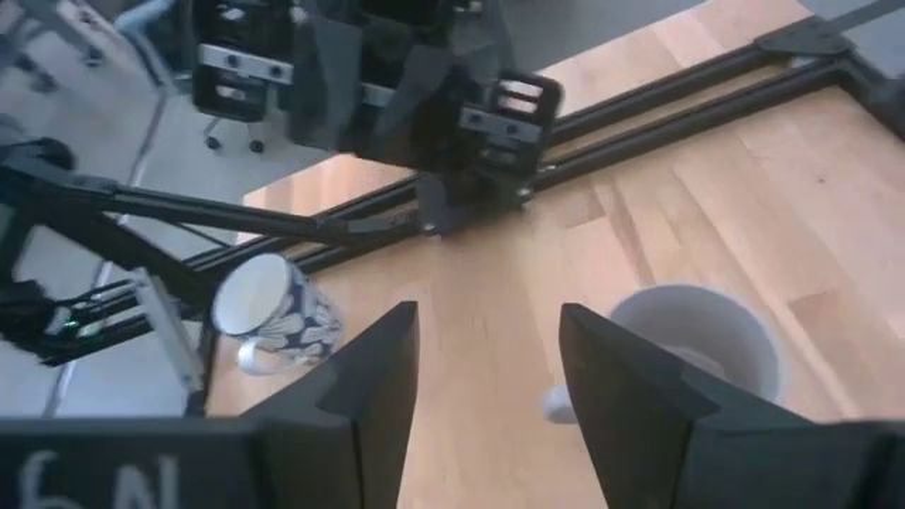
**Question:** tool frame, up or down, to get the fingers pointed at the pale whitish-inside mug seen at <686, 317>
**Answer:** Down

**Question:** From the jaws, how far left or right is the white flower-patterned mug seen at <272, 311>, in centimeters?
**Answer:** Left: 16.4 cm

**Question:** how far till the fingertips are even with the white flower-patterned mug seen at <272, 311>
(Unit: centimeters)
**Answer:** Approx. 26.1 cm

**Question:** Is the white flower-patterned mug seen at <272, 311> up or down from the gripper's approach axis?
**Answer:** Down

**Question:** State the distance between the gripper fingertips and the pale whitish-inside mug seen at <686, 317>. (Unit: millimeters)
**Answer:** Approx. 271 mm

